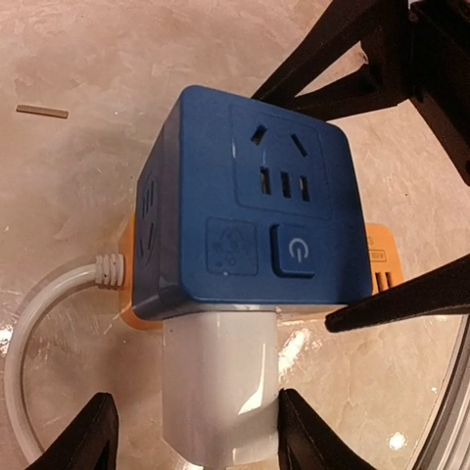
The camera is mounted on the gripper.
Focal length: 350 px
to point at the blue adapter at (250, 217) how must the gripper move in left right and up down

Right: 0.5 inches, then up: 2.2 inches

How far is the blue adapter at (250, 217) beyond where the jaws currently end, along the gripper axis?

About 0.5 inches

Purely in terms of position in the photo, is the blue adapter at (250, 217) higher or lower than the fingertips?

Higher

